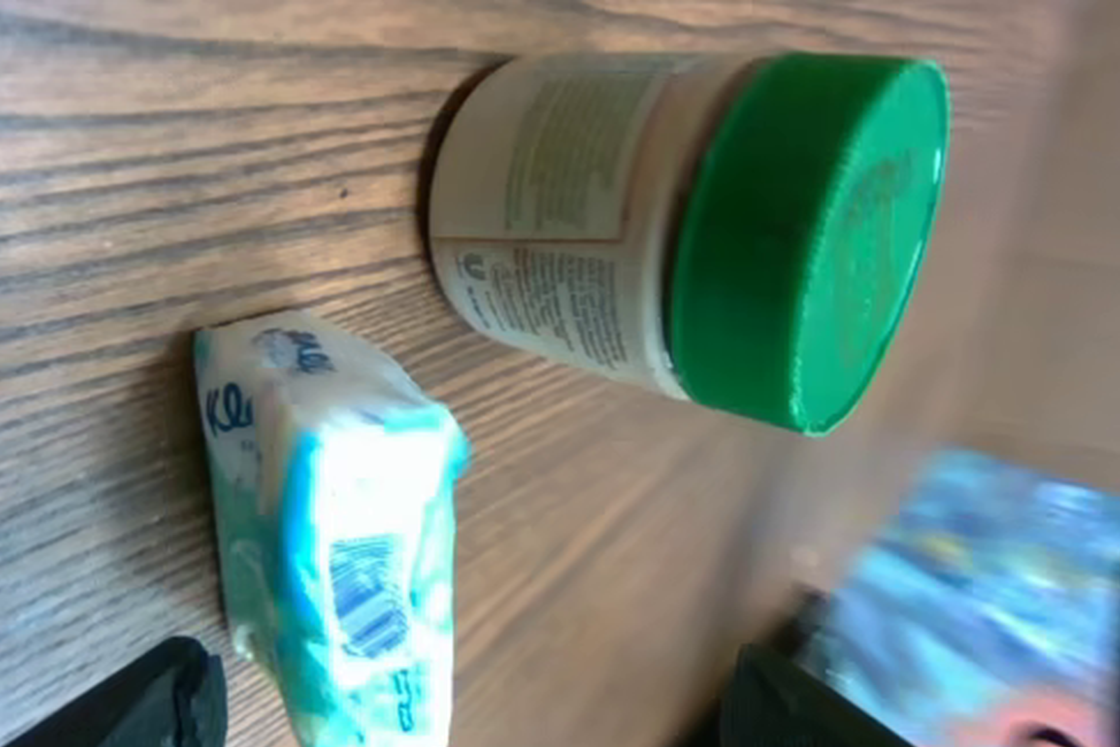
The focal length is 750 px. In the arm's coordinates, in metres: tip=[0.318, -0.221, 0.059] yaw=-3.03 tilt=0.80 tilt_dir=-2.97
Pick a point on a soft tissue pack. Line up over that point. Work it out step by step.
Soft tissue pack: at (336, 451)
Spot straight below the gripper: (336, 594)
Gap right in the image ≈ 0.001 m
Gap up in the image ≈ 0.024 m
Image right, in the arm's axes = (cos(yaw), sin(yaw)) = (cos(-3.03), sin(-3.03)) = (-0.994, -0.111)
Image up, in the arm's axes = (-sin(yaw), cos(yaw)) = (0.111, -0.994)
Move = gap right × image right + gap up × image up = 0.001 × (-0.994, -0.111) + 0.024 × (0.111, -0.994) = (0.002, -0.024) m
Goal = tip + move = (0.318, -0.221) + (0.002, -0.024) = (0.320, -0.245) m
Length of the move = √(0.002² + (-0.024)²) = 0.024 m
Lined up to begin with (within 0.02 m)? 0.024 ≥ 0.02, so no
